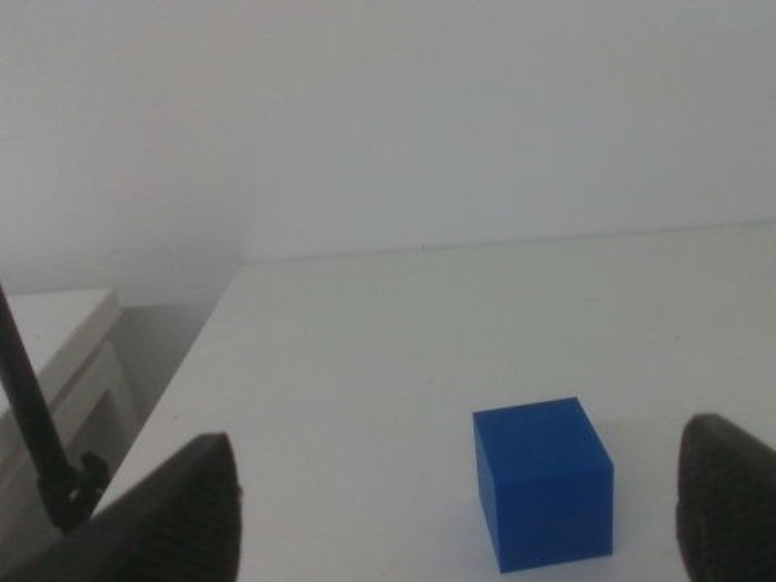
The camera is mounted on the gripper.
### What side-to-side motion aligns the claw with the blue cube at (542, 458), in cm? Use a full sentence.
The lateral shift required before the jaws line up with the blue cube at (542, 458) is 3.7 centimetres right.

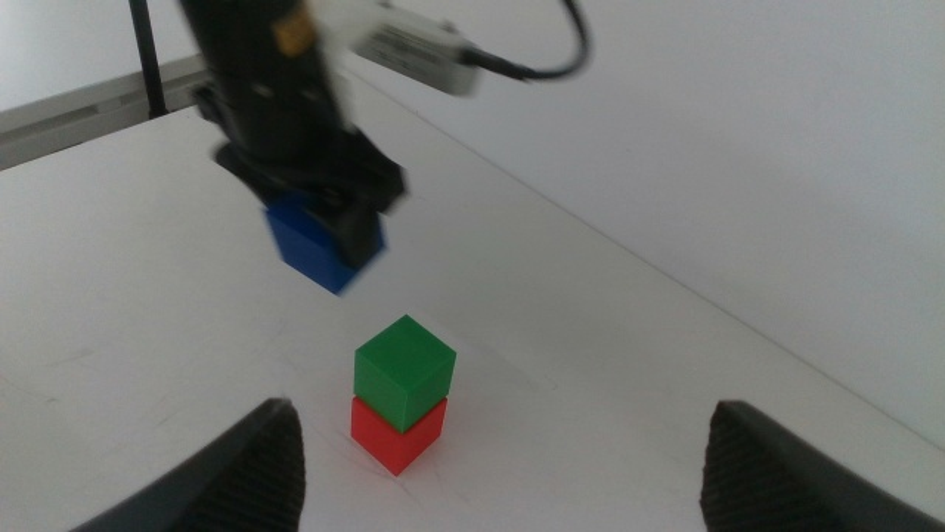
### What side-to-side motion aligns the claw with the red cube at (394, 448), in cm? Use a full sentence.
The lateral shift required before the jaws line up with the red cube at (394, 448) is 6.1 centimetres left.

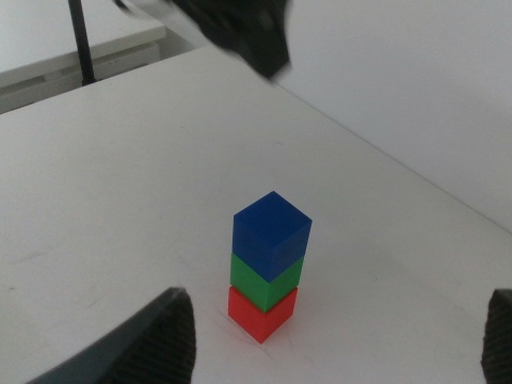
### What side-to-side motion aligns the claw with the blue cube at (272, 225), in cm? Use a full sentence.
The lateral shift required before the jaws line up with the blue cube at (272, 225) is 4.4 centimetres left.

